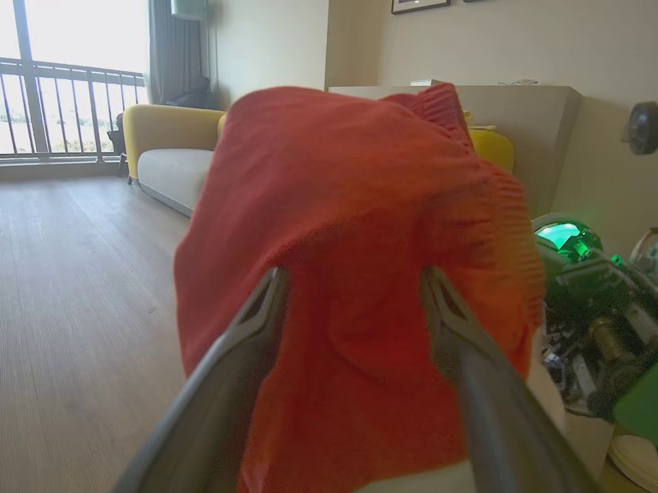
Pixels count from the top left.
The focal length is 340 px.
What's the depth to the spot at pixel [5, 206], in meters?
Around 2.036m.

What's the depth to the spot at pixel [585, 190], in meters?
Around 1.411m.

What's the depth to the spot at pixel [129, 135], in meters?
Around 2.443m.

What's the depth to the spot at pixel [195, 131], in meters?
Around 2.574m.

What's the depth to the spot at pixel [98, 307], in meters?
Around 1.141m.

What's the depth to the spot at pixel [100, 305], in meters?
Around 1.157m.

